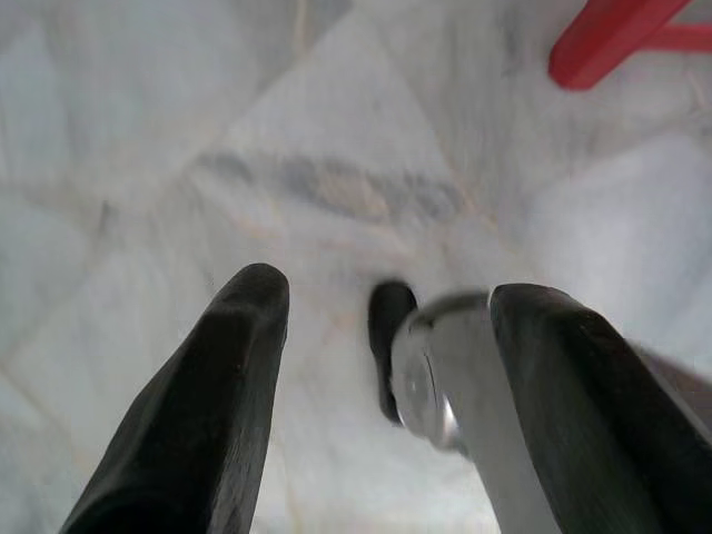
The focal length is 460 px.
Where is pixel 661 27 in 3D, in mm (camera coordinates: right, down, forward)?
(341, -271, 506)

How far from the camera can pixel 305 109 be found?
0.66 meters

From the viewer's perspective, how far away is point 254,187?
0.66 metres

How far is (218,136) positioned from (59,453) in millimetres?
516

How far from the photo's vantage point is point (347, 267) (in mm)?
646

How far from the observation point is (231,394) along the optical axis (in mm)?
61

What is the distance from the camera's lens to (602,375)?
0.06 m

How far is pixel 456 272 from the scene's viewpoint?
0.64 metres

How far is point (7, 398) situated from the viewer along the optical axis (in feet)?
2.15

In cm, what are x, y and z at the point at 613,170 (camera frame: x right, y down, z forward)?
(36.3, -13.8, 64.1)

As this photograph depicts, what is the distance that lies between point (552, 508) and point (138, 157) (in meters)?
0.72

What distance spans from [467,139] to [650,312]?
356 millimetres

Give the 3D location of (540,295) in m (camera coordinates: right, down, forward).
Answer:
(0.035, 0.006, 0.088)

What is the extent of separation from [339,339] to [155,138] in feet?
1.32

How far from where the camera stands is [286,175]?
65.3cm

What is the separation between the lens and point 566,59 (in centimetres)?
60.9

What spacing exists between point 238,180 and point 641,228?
0.58m

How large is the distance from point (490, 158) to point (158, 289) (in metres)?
0.52
